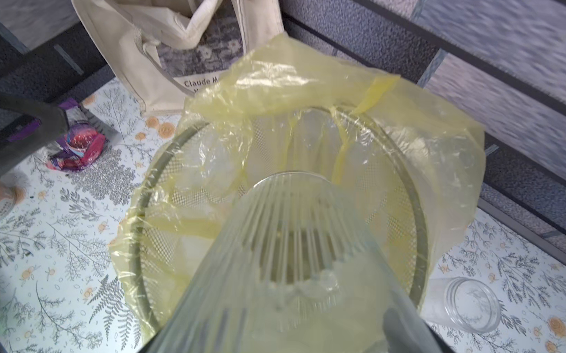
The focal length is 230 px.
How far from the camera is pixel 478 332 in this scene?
0.799 ft

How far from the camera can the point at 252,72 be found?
16.9cm

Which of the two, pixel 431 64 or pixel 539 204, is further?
pixel 539 204

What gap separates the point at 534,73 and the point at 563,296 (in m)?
0.40

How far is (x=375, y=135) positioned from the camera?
203 millimetres

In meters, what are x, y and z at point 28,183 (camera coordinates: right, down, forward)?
(-0.509, 0.015, 0.481)

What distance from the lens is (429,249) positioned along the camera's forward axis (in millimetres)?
177

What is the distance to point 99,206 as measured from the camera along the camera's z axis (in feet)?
1.53

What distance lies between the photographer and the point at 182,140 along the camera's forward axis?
21.3 centimetres

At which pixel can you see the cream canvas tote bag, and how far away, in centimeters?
(156, 30), 37.5 centimeters

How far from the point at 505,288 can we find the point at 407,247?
1.333 feet

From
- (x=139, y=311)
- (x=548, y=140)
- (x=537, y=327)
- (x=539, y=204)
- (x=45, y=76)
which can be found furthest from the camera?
(x=45, y=76)

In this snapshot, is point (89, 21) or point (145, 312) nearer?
point (145, 312)

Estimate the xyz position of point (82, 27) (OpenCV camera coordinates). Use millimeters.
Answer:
(-431, -300, 526)

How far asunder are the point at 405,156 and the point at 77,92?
28.36 inches

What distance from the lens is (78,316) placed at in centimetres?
39.2

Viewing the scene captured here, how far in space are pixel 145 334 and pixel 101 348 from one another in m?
0.33

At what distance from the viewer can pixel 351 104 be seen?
0.18 meters
